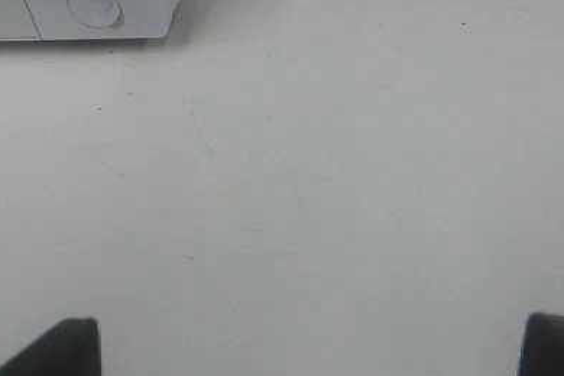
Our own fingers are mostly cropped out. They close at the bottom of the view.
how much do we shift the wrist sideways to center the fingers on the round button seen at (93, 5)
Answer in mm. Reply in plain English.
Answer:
Laterally, the round button seen at (93, 5) lies away from the gripper tips by 140 millimeters to the left.
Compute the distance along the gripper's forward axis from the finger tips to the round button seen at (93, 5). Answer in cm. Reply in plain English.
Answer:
Along the gripper's pointing direction, the round button seen at (93, 5) lies ahead of the fingertips by 41.1 centimeters.
